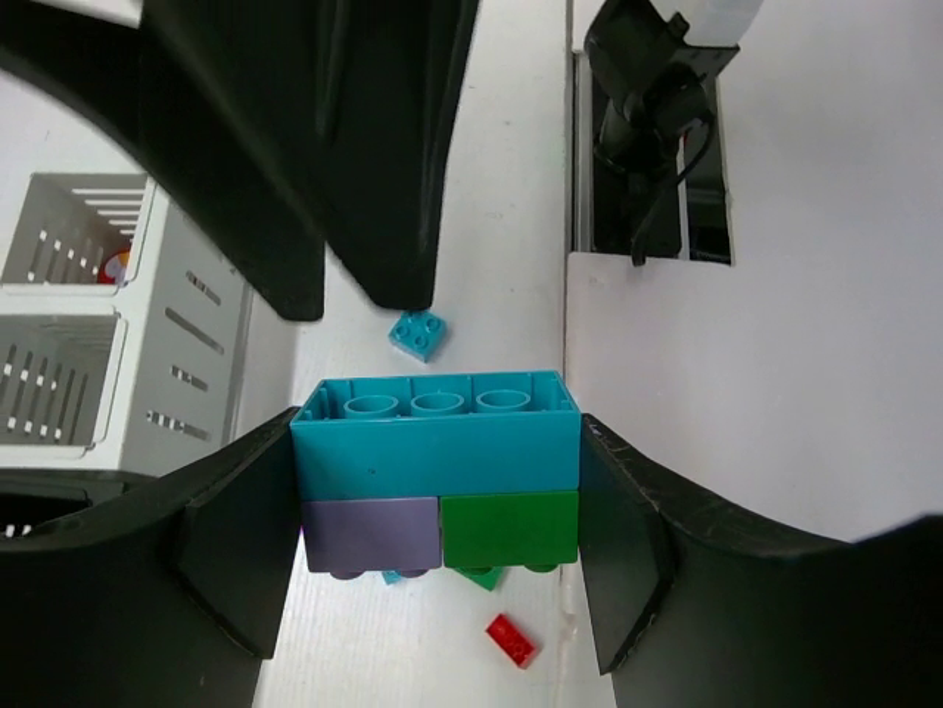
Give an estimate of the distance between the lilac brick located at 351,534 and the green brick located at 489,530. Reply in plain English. In the real scene, the lilac brick located at 351,534 and the green brick located at 489,530 are separated by 3.2 cm, point to point.
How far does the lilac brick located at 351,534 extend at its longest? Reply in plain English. The maximum extent of the lilac brick located at 351,534 is roughly 3.1 cm.
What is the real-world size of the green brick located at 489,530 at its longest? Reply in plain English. The length of the green brick located at 489,530 is about 3.1 cm.
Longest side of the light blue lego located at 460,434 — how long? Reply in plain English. The length of the light blue lego located at 460,434 is about 6.2 cm.
